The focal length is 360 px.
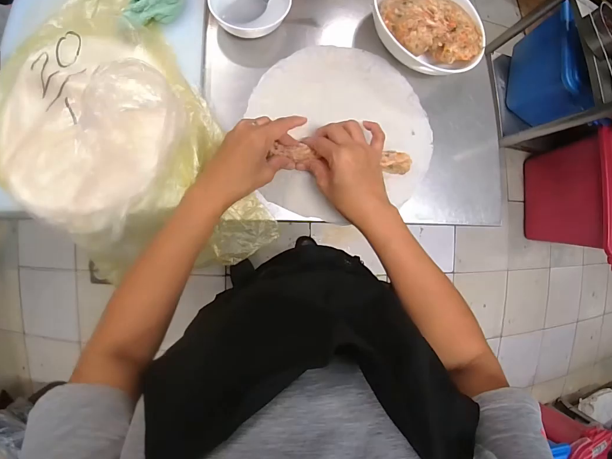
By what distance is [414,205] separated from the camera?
1.550 ft

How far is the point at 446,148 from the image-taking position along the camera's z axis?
482 millimetres

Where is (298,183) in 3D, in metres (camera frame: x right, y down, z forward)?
(-0.009, -0.057, 0.447)

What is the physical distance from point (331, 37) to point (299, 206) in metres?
0.921

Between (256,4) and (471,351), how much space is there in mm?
488

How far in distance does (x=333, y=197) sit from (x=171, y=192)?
187 mm

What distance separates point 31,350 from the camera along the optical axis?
3.862 feet

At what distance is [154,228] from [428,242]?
1.217 metres

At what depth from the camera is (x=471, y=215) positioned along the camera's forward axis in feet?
1.601

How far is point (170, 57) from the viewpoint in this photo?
39.6 cm

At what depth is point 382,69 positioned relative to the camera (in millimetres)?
465

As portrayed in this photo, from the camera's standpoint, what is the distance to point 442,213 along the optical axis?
480 millimetres

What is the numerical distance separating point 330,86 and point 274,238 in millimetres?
215

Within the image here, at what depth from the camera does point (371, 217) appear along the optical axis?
382mm

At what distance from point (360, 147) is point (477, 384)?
0.277m

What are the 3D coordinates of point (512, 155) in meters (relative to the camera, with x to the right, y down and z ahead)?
(0.954, -0.328, 1.421)

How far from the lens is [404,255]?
368 millimetres

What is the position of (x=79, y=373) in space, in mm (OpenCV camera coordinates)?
(-199, 132, 258)
